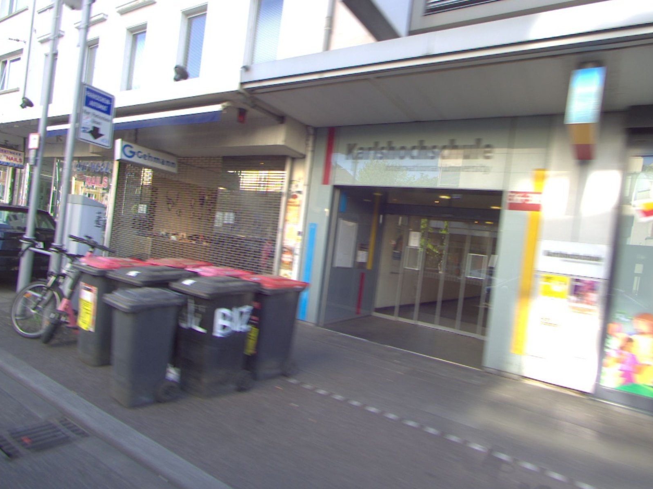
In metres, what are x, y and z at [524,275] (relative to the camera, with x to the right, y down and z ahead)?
(2.63, 0.40, 5.23)

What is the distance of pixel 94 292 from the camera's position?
4142 millimetres

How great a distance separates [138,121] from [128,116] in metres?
0.33

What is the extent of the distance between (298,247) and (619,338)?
194 inches

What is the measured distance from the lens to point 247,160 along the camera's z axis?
904 centimetres

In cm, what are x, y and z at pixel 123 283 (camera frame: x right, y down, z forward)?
(-190, 35, 388)

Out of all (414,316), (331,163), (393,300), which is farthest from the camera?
(393,300)

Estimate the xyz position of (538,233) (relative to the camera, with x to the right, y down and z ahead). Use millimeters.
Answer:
(2781, -139, 5164)

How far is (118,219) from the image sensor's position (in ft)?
35.7

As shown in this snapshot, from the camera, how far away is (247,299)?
3838 millimetres

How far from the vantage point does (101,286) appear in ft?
13.5

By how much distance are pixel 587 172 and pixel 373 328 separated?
13.8 ft

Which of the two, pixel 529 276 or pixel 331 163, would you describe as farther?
pixel 331 163

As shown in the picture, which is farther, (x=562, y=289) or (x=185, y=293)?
(x=562, y=289)

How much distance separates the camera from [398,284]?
10288 millimetres

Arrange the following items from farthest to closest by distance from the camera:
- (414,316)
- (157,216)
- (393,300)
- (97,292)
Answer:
(157,216) → (393,300) → (414,316) → (97,292)

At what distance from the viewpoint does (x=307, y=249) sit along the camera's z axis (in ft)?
23.6

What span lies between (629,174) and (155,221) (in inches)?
359

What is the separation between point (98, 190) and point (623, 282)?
40.2ft

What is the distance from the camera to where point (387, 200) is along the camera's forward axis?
28.9ft

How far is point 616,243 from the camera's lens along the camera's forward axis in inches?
182

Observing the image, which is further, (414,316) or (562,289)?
(414,316)

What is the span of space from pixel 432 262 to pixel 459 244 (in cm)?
276
